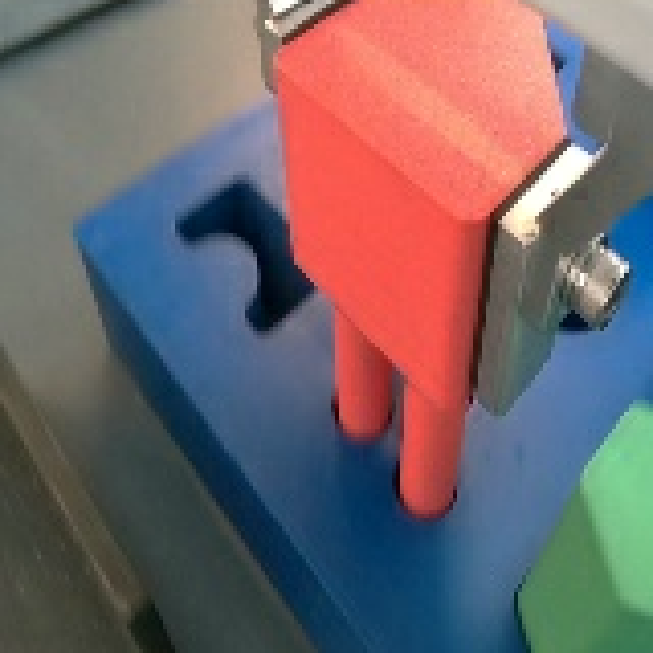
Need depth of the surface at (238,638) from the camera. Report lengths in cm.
Approx. 20.7 cm
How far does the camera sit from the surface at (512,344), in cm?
Approx. 12.4 cm
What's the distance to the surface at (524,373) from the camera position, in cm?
Approx. 13.6 cm
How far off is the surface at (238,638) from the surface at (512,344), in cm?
Approx. 13.0 cm
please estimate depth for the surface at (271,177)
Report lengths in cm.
Approx. 24.0 cm
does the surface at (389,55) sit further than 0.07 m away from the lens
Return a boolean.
True
